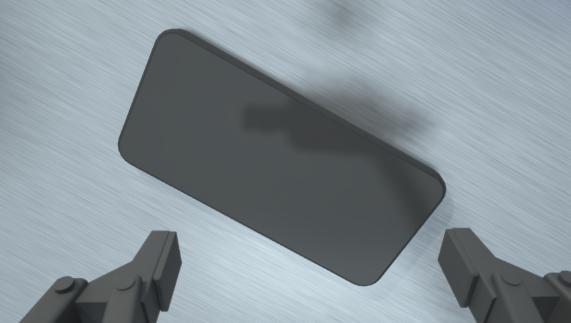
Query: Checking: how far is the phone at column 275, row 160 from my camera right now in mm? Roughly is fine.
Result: 193
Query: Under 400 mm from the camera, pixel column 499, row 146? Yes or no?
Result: Yes
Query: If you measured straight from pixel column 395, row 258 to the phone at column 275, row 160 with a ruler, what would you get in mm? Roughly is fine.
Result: 81
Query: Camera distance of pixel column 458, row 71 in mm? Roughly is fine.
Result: 175
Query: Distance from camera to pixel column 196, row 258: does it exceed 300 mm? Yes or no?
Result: No
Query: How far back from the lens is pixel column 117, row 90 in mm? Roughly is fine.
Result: 200
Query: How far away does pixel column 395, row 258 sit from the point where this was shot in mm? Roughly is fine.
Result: 203
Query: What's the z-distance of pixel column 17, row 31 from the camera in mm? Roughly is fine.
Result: 196
